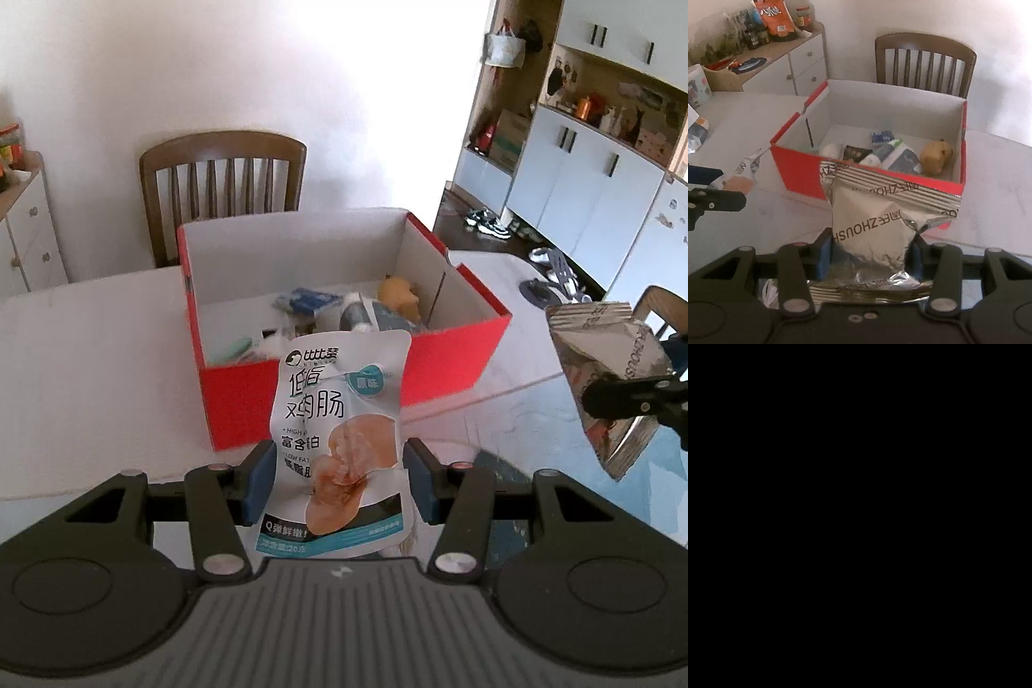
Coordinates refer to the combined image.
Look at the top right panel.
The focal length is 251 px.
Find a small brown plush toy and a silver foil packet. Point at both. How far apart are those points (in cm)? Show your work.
Small brown plush toy: pixel (936, 154), depth: about 40.9 cm
Silver foil packet: pixel (876, 218), depth: about 12.8 cm
Offset across the image: about 12.1 cm
Depth offset = 40.9 - 12.8 = 28.1 cm
Straight-line distance = sqrt(offset across the image^2 + depth offset^2) = sqrt(12.1^2 + 28.1^2) = 30.6 cm
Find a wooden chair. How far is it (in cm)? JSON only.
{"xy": [922, 42], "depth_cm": 96.8}
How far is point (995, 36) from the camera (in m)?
0.856
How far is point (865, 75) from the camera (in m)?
1.230
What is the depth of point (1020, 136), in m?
1.159
